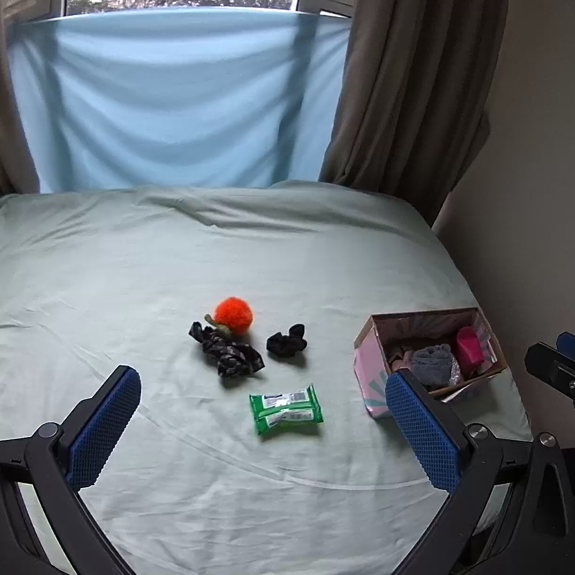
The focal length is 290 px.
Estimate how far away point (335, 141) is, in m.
0.850
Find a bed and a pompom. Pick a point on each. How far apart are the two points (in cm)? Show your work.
Bed: pixel (123, 281), depth ≈ 60.1 cm
Pompom: pixel (234, 315), depth ≈ 51.7 cm
Gap in the image plane ≈ 27.1 cm
Depth gap = 60.1 - 51.7 = 8.4 cm
Distance = √(gap in the image plane² + depth gap²) = √(27.1² + 8.4²) = 28.4 cm
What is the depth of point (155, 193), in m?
0.796
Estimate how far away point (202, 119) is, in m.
0.902
